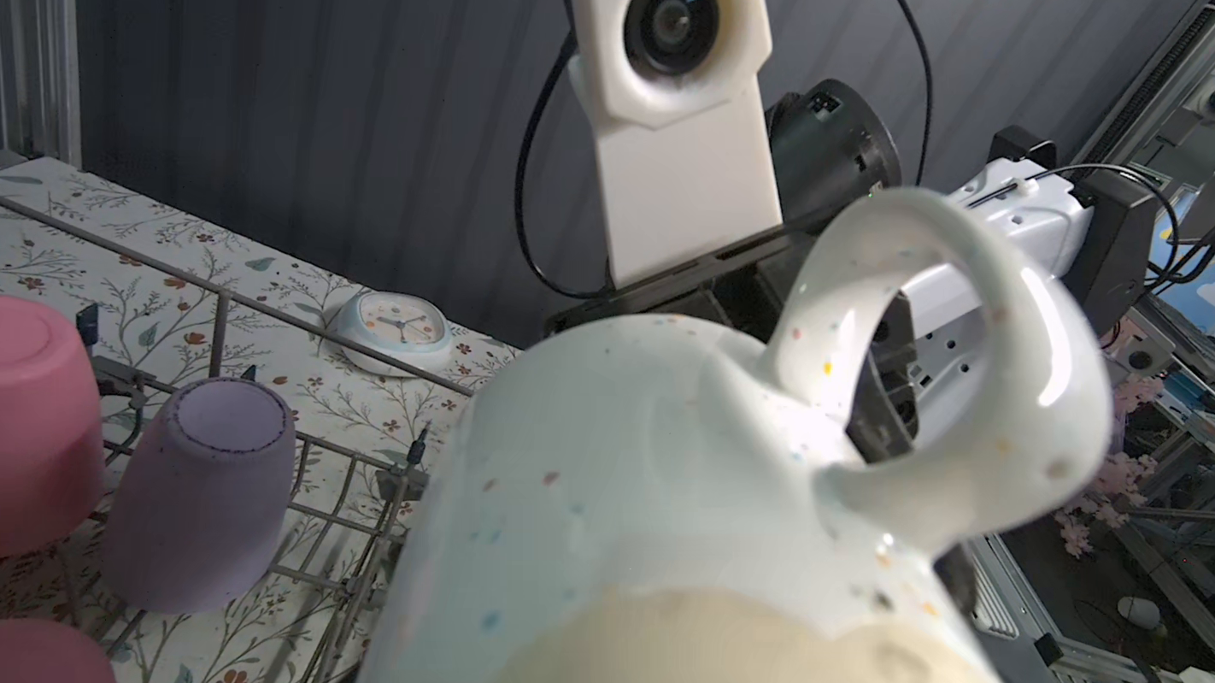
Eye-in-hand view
- Which side of the lilac cup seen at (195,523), right or left as the camera sees it, would you poke so that it slides closer to the mug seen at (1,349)? Answer in JSON.
- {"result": "right"}
- Suppose someone rolled the mug directly at the lilac cup. Would it head toward the right or left of the photo? Answer in JSON.
- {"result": "right"}
